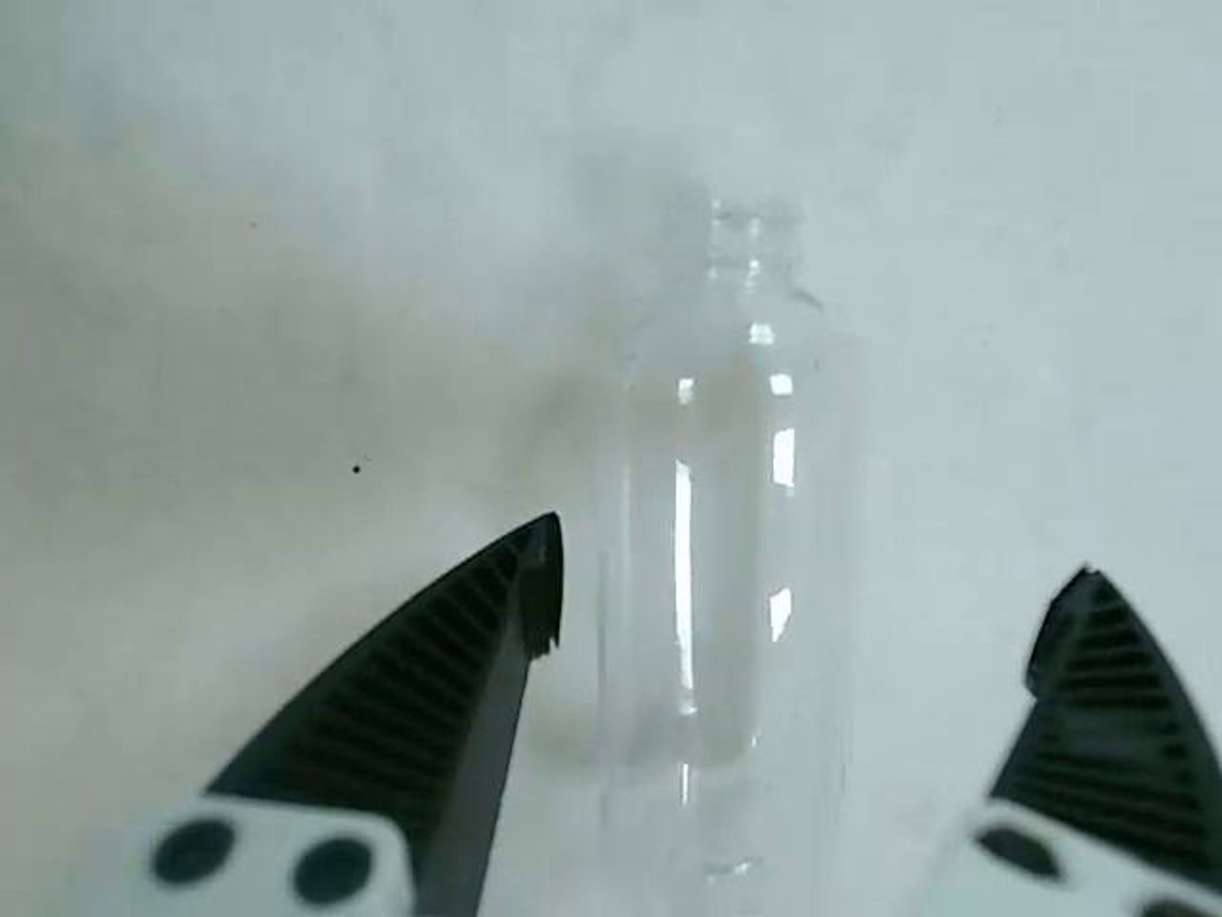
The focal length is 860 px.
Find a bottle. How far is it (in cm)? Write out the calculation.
Position in the image: (728, 491)
Edges: (605, 555), (849, 562)
Apparent span = √((849 − 605)² + (562 − 555)²) = 244 px
Actual span ≈ 4.9 cm
Depth = focal length × actual span ÷ apparent span = 860 × 4.9 ÷ 244 = 17.3 cm
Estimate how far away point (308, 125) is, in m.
0.142
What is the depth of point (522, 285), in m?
0.151
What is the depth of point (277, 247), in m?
0.143
